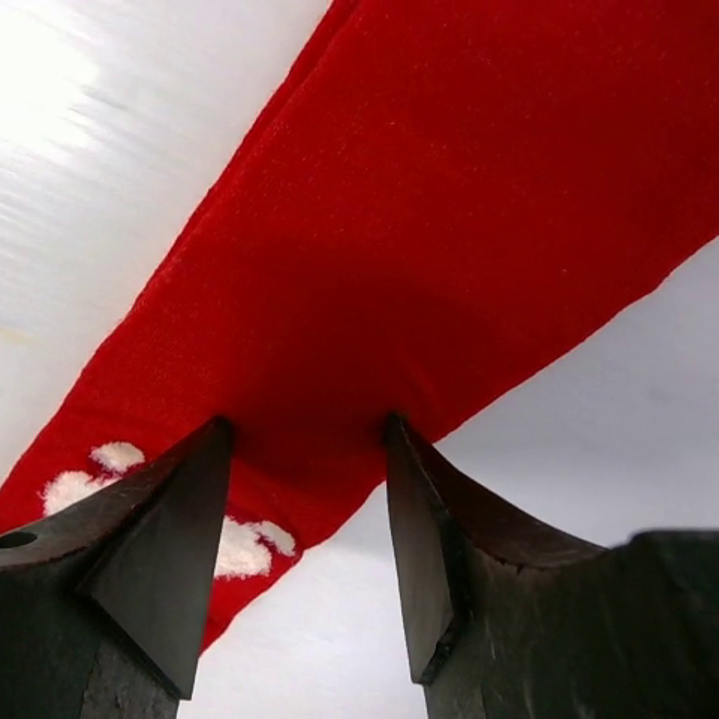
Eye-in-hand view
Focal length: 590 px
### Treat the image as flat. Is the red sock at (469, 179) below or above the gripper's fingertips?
Above.

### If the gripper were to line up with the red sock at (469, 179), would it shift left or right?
Right.

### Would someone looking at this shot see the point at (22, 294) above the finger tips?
Yes.

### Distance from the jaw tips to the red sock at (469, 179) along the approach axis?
0.7 inches.

